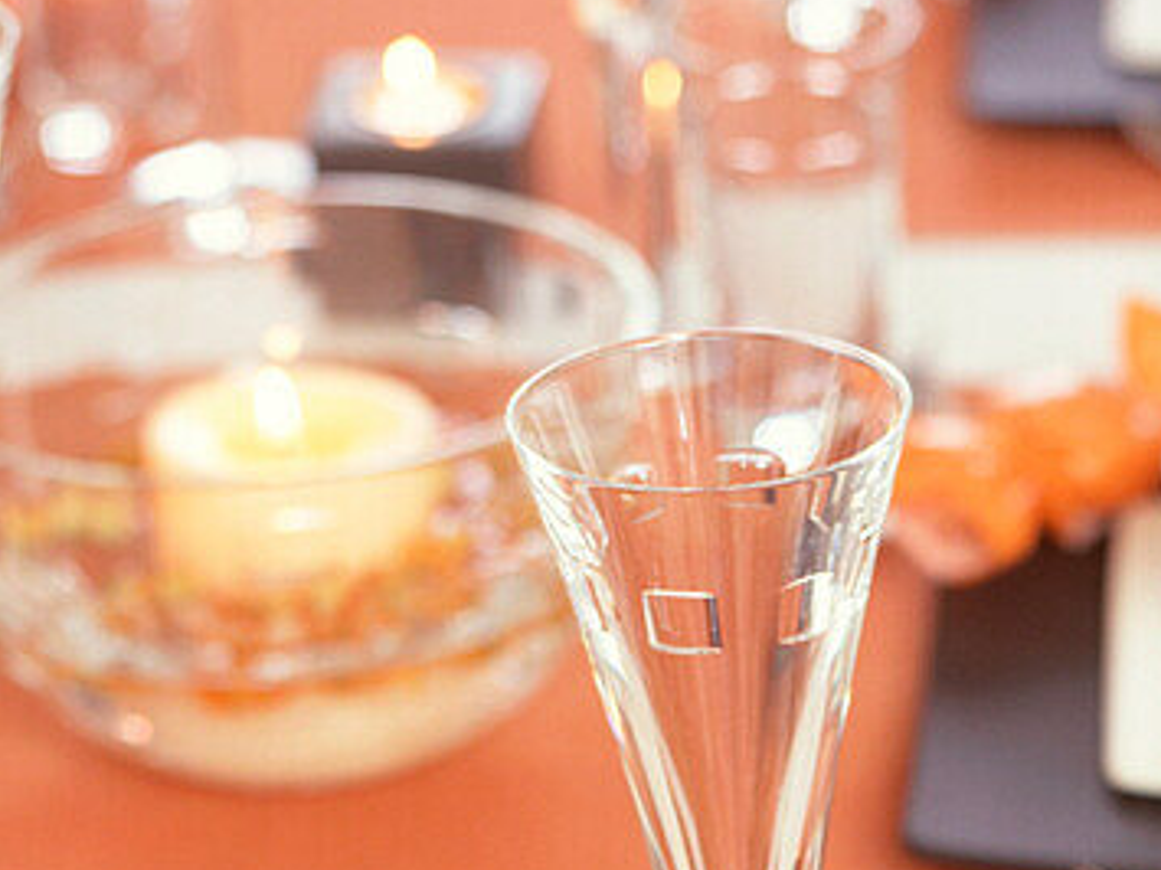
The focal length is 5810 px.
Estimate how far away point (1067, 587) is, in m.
1.702
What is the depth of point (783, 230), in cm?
173.4
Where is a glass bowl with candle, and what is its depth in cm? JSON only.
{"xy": [276, 469], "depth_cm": 163.4}
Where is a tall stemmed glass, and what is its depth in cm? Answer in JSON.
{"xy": [737, 796], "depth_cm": 119.4}
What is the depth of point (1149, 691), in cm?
161.4
